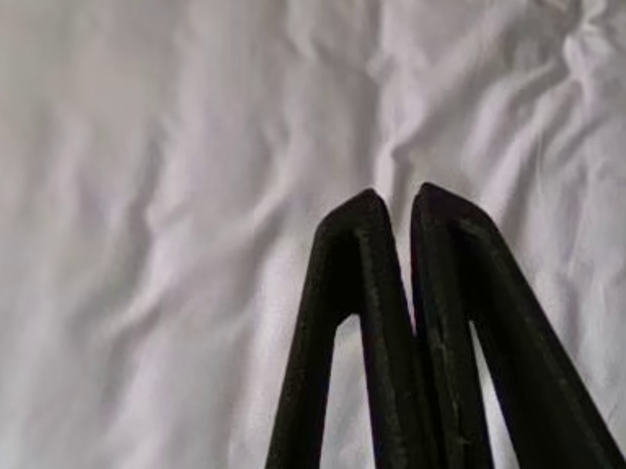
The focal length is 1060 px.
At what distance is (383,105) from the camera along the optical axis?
2.161 feet

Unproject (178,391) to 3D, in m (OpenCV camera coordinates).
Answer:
(-0.072, 0.083, 0.551)

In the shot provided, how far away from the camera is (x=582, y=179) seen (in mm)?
649

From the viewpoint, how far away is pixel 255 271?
591 mm

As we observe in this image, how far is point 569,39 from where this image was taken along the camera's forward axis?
2.308 feet

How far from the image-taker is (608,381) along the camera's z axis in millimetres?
586

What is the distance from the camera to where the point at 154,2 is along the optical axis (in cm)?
67.6

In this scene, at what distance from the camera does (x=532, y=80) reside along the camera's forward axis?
68.2cm

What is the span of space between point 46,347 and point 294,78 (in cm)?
23.0

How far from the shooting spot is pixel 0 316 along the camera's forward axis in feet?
1.833

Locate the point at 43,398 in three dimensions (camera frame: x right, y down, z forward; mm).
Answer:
(-141, 85, 540)

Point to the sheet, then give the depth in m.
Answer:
[79,243], 0.586 m
